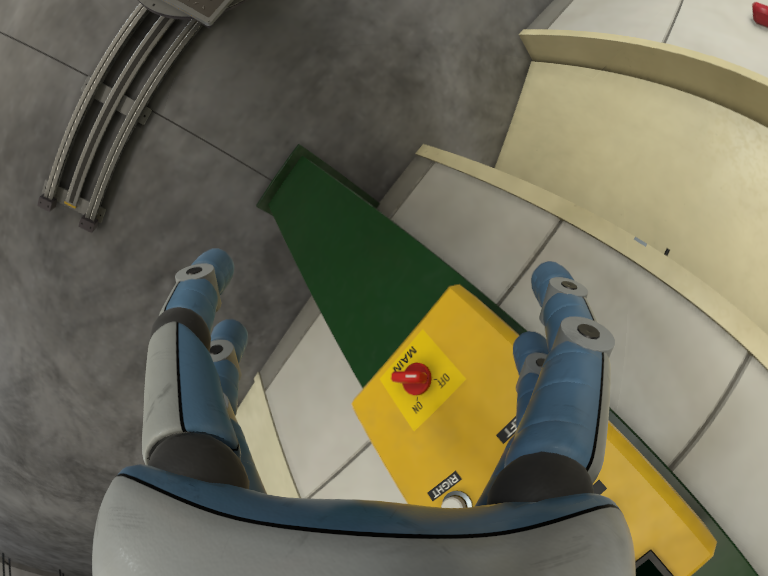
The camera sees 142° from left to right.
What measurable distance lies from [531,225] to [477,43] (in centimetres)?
103.5

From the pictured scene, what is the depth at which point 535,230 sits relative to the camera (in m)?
0.842

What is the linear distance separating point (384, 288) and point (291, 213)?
0.557m

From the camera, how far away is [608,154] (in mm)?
1038

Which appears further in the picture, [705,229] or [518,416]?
[705,229]

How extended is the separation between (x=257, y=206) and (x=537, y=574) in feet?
4.194

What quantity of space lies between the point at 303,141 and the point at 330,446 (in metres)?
1.188

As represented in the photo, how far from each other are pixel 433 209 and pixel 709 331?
3.300 feet

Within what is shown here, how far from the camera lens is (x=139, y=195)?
2.877ft

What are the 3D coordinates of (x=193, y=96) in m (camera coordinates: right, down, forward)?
(-0.666, -0.670, 0.798)

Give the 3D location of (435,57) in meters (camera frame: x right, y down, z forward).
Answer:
(0.230, -1.028, 1.107)

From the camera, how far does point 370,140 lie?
48.06 inches

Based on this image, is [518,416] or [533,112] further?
[533,112]

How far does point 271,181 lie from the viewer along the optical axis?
3.692 ft

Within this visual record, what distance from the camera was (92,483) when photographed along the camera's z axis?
1.378 meters

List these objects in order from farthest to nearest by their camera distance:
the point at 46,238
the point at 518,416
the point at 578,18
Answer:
the point at 578,18
the point at 46,238
the point at 518,416

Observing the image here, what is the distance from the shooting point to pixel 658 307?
53.6cm

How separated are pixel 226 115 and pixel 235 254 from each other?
0.576 meters

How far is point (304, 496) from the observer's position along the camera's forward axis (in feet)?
3.499

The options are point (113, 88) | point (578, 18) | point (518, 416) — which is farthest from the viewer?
point (578, 18)

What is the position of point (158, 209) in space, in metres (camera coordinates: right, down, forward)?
(-0.864, -0.301, 0.946)

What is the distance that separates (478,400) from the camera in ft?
0.936

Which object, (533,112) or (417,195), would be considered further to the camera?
(533,112)
